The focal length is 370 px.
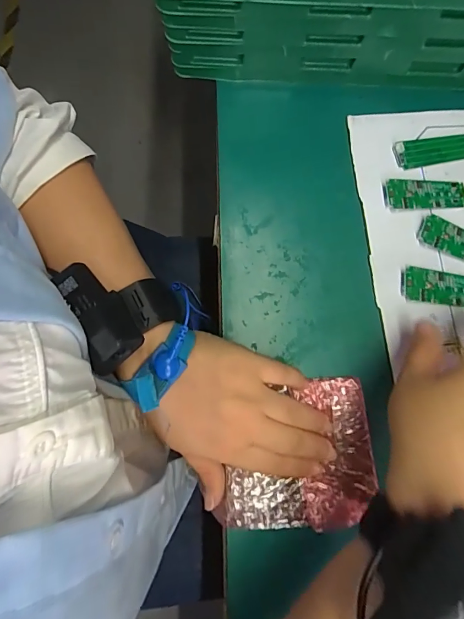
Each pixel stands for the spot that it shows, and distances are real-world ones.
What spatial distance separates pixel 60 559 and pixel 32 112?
0.868 ft

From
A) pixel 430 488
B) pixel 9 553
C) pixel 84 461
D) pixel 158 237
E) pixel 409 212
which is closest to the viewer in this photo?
pixel 9 553

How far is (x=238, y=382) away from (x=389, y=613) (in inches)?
5.09

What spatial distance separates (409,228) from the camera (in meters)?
0.327

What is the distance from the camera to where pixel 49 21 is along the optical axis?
138.6cm

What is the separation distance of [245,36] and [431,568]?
1.174 feet

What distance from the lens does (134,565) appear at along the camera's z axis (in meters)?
0.222

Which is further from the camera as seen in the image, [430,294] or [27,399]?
[430,294]

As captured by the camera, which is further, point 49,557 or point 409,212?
point 409,212

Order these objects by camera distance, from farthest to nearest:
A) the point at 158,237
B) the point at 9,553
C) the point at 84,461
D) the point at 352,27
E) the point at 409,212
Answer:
the point at 158,237 → the point at 409,212 → the point at 352,27 → the point at 84,461 → the point at 9,553

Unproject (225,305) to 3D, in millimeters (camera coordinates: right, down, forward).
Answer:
(-6, -8, 324)

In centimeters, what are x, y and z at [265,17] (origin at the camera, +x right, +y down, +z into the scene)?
(2.7, -23.5, 25.9)

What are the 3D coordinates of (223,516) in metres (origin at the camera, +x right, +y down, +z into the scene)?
(-0.007, 0.145, 0.317)

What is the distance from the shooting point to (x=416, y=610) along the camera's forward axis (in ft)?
0.604

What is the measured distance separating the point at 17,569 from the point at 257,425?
0.517 ft

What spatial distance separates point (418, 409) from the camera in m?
0.248

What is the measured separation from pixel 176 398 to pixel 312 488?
0.421 ft

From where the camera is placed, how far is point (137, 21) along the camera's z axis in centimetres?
136.8

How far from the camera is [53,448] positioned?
16.7 cm

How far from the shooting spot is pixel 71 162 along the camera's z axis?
0.265m

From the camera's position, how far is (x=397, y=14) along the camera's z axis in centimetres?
25.4

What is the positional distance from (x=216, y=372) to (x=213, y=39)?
275mm

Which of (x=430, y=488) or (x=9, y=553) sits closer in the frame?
(x=9, y=553)
